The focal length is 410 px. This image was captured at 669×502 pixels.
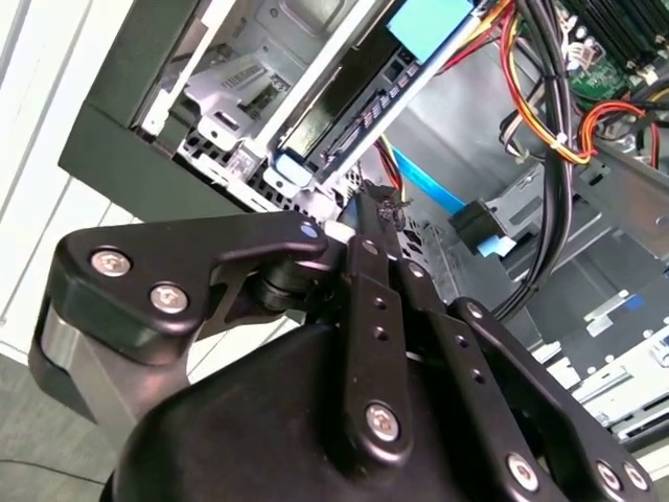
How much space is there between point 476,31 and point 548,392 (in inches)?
8.12

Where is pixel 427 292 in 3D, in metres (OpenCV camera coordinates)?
(0.027, 0.012, 0.117)

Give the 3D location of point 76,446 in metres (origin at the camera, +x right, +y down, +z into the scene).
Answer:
(-1.324, 1.021, 2.113)

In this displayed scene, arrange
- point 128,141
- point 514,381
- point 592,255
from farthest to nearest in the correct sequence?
point 592,255, point 128,141, point 514,381

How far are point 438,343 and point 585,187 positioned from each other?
246mm

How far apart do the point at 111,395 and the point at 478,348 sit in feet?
0.244

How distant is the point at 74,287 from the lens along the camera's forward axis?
0.221ft

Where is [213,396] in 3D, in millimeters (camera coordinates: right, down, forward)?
(-18, 23, 63)

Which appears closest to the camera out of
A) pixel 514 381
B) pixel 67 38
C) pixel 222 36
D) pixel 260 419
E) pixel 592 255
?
pixel 260 419

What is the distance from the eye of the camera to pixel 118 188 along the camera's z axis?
18.0 cm

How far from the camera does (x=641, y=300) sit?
0.196 meters

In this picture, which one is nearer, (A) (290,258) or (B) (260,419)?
(B) (260,419)

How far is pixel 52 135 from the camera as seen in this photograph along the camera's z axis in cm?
35.3

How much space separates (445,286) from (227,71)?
0.192 meters

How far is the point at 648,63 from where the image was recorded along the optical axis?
0.898 feet

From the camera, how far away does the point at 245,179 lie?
0.186 meters

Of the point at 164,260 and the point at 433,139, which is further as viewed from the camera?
the point at 433,139

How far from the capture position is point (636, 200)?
0.238m

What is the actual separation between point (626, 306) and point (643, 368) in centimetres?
5.9

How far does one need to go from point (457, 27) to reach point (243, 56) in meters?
0.168

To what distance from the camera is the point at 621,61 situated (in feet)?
0.922

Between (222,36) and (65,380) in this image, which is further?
(222,36)

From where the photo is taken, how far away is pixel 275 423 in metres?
0.064
